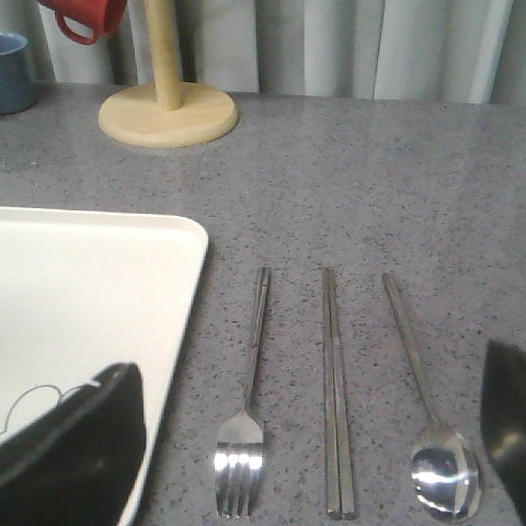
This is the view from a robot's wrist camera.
If the arm is centered on the spoon seen at (445, 471) and needs to be centered on the fork seen at (238, 460), does it move left or right in the camera view?
Left

From the camera's view, does putting your hand on the right side of the fork seen at (238, 460) and pushing move the fork seen at (238, 460) toward the spoon seen at (445, 471)?
No

If I pad the canvas so the white plate seen at (70, 295) ends up centred, which side needs the extra padding, left or right?
Left

